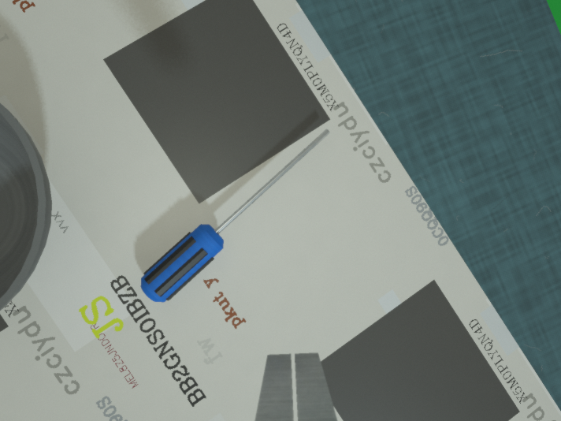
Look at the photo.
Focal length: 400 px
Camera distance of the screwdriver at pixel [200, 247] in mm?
201 mm

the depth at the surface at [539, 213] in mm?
244 mm

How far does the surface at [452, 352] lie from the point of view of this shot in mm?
232 mm

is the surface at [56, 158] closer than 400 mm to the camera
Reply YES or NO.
YES

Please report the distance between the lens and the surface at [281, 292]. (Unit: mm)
223 mm

